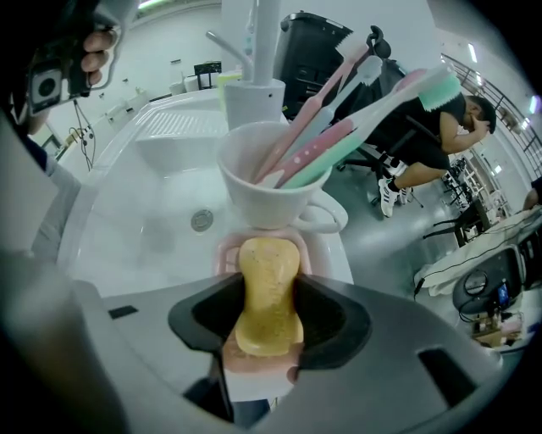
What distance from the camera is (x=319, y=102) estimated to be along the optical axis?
7.3 centimetres

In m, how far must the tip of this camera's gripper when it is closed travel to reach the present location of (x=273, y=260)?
0.024

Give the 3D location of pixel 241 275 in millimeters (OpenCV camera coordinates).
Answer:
(-22, 48, 90)

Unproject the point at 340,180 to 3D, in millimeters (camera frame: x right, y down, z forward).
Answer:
(539, -249, 900)

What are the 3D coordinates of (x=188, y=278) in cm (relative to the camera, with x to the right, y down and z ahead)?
(-18.6, 14.8, 24.1)

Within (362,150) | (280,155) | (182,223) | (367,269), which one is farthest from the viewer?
(362,150)

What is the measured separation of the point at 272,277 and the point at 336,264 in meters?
0.063

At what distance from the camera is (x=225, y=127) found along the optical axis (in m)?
0.316

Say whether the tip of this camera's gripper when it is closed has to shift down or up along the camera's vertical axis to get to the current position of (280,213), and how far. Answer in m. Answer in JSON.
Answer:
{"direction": "up", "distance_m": 0.053}

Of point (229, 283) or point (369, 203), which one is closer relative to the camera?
point (229, 283)

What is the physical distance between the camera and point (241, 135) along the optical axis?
91 millimetres

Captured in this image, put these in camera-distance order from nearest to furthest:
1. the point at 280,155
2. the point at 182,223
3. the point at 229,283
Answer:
the point at 229,283, the point at 280,155, the point at 182,223

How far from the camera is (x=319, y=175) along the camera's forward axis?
0.076 m

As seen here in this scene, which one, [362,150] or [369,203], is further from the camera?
[362,150]

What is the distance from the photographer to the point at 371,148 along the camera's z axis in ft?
3.652

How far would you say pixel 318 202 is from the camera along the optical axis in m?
0.081

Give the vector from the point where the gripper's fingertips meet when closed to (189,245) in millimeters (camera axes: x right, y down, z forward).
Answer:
(-187, 24, 163)

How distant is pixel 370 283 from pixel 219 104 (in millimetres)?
1152

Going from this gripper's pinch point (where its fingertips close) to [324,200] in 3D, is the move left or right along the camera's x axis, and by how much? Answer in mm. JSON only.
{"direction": "right", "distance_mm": 43}

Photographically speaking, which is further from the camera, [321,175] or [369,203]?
[369,203]

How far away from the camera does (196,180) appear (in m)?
0.339

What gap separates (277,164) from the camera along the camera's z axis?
3.99 inches

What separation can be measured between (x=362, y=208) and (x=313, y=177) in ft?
3.203

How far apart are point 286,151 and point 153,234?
1.230ft

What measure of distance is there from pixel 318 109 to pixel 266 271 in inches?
4.95

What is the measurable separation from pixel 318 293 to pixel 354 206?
3.109ft

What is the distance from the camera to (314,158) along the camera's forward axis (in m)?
0.076
